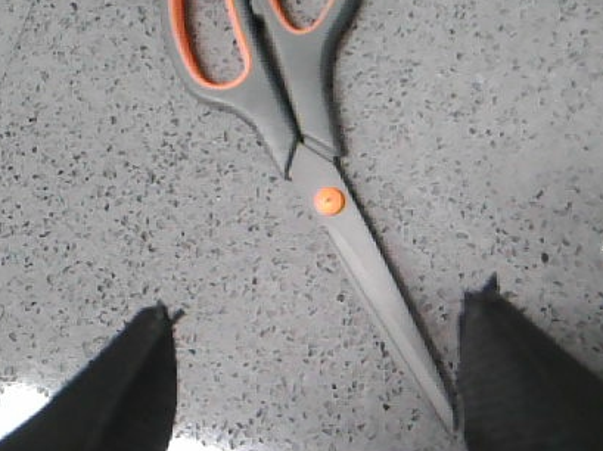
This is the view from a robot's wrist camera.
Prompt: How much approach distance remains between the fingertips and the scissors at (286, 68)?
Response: 15.7 centimetres

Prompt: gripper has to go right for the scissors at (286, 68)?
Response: no

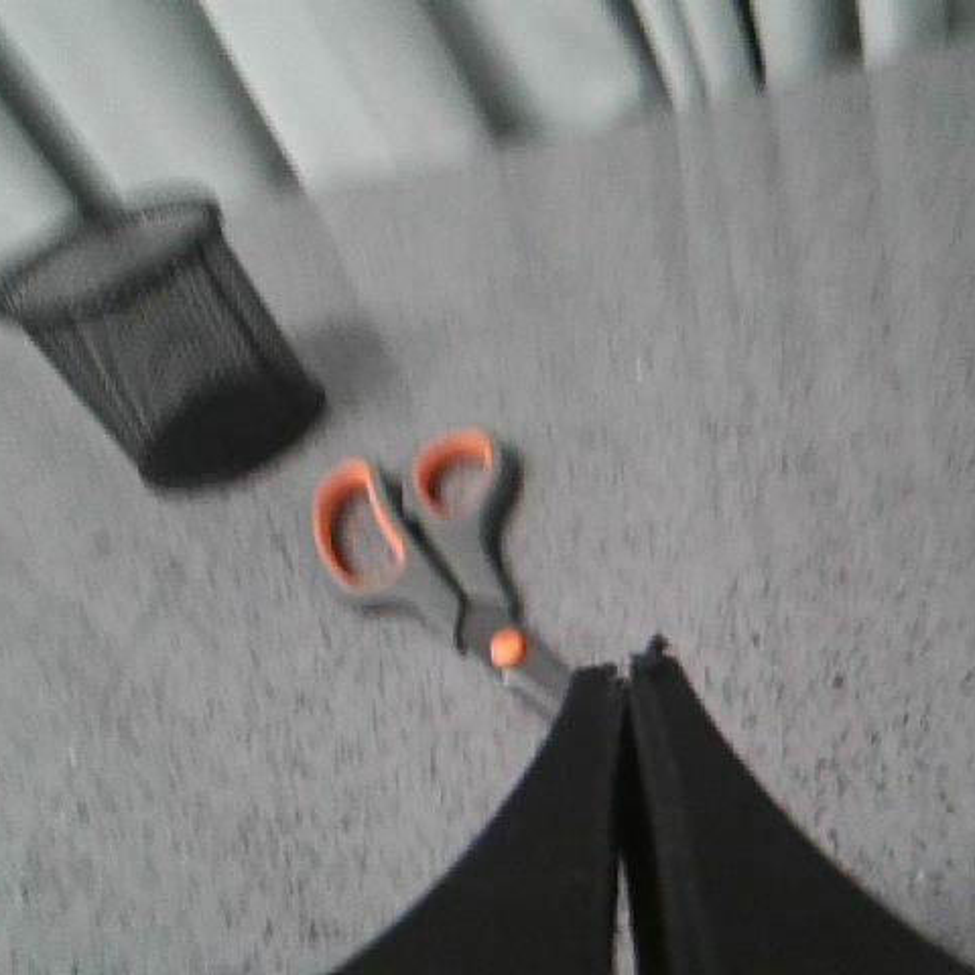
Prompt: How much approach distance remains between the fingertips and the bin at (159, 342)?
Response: 27.3 centimetres

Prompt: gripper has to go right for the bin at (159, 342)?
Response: no

